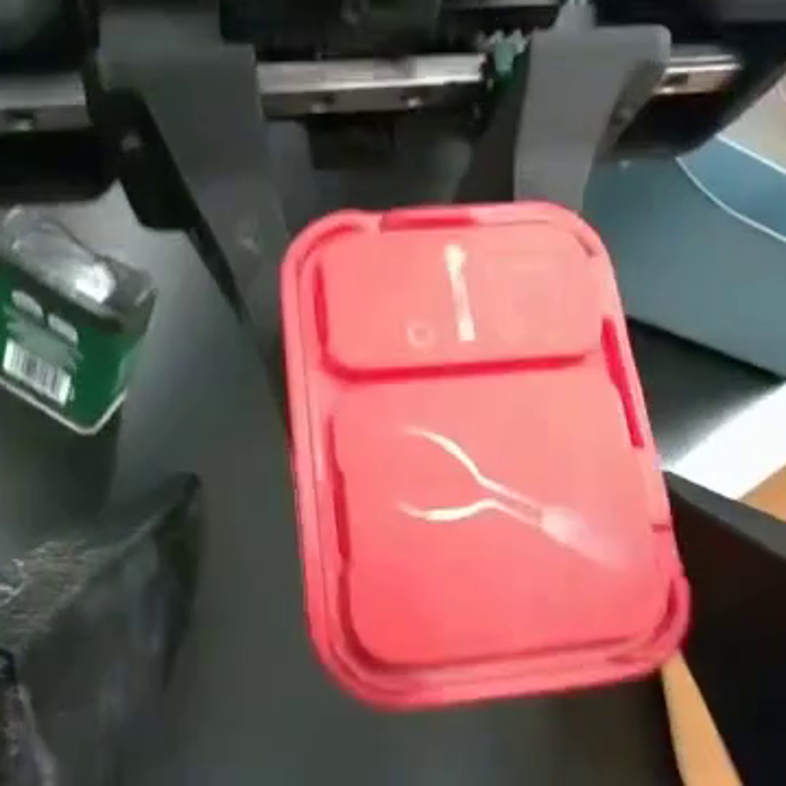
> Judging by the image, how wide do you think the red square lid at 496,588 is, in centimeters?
4.4 cm.
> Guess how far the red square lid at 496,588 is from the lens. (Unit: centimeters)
8.0 cm.
